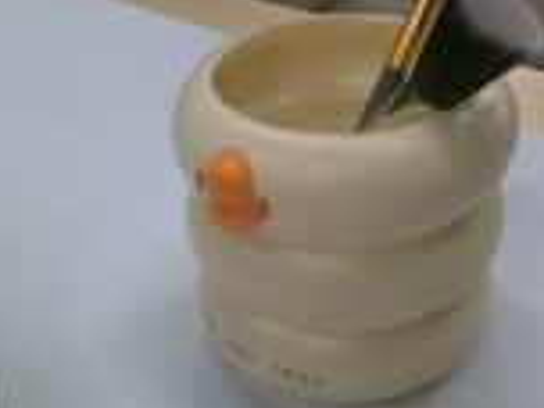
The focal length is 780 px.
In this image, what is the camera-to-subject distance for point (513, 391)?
9.90 inches

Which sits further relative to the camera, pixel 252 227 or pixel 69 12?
pixel 69 12

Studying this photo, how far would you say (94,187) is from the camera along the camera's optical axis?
0.368 metres

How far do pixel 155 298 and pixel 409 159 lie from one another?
5.48 inches

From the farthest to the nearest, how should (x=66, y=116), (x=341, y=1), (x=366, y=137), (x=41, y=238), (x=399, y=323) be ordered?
(x=341, y=1) > (x=66, y=116) > (x=41, y=238) > (x=399, y=323) > (x=366, y=137)

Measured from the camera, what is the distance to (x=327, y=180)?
0.648 ft

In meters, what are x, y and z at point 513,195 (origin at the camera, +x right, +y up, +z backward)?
(0.107, 0.004, -0.344)

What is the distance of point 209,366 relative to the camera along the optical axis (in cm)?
27.1

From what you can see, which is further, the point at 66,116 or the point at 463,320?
the point at 66,116

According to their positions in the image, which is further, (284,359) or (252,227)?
(284,359)

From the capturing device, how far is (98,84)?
45.8cm

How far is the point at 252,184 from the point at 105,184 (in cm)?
18.4

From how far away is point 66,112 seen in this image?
0.431m

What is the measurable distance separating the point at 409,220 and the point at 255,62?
86 mm

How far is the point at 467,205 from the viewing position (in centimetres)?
21.2

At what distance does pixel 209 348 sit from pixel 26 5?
37.4 centimetres

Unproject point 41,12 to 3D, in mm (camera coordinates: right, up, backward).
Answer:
(-157, 129, -550)

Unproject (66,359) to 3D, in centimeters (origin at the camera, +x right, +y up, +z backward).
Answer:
(-7.4, -5.6, -27.7)

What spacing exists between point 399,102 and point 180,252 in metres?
0.120

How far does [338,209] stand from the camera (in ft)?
0.657

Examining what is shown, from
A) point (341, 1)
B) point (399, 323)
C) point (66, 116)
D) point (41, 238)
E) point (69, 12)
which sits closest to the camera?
point (399, 323)

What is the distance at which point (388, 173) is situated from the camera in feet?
0.651

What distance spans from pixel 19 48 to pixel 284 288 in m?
0.349
